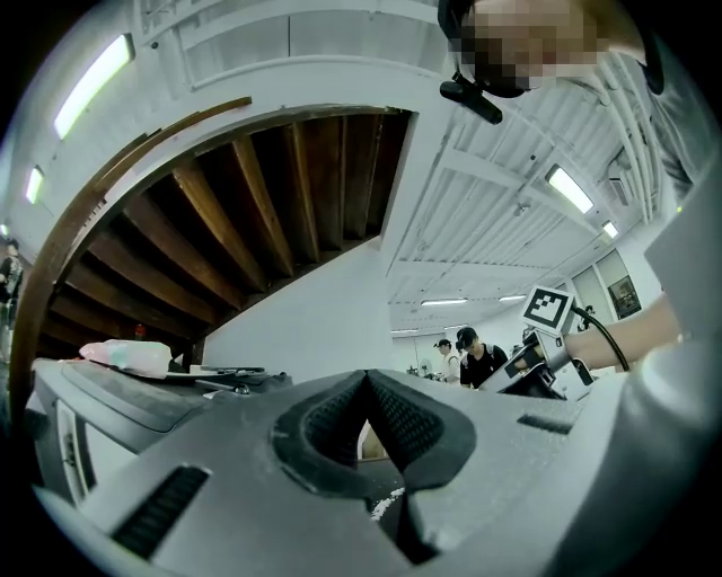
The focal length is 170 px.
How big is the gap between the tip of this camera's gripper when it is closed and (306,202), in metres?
1.142

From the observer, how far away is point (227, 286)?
3.720 ft

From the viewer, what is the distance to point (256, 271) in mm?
1225

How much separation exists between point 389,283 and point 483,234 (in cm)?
182.8

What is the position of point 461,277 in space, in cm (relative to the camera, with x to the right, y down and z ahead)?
(202.1, -18.9, 319.1)

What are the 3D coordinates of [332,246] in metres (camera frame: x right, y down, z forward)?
(-0.306, -0.409, 1.659)

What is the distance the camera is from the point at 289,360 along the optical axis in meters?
1.325

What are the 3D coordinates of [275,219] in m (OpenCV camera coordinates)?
(-0.585, -0.457, 1.028)

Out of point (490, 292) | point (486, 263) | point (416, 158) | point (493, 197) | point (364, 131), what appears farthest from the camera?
point (490, 292)

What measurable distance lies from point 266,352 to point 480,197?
2659 millimetres

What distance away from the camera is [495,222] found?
1871mm

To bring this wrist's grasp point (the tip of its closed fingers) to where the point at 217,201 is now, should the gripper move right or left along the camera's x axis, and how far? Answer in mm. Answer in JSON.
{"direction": "left", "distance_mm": 782}

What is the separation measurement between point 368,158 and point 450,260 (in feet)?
7.499

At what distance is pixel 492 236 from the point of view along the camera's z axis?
6.940ft

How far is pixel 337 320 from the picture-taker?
1522mm

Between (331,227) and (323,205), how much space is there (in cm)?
23.5

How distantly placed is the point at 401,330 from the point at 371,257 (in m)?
4.009

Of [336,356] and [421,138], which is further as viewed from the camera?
[336,356]

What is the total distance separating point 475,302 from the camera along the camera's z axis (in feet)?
13.722

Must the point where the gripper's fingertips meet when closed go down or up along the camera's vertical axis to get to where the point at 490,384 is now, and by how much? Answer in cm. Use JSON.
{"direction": "down", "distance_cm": 9.6}

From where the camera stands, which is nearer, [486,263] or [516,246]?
[516,246]

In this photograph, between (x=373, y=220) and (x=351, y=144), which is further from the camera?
(x=373, y=220)

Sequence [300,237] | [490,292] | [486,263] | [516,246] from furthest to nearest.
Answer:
1. [490,292]
2. [486,263]
3. [516,246]
4. [300,237]

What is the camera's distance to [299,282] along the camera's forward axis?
1.554 meters

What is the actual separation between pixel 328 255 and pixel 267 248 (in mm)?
651

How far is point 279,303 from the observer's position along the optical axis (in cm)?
146.0

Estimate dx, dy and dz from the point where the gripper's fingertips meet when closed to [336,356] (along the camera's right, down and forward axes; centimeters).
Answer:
(-23.5, 55.4, 129.9)
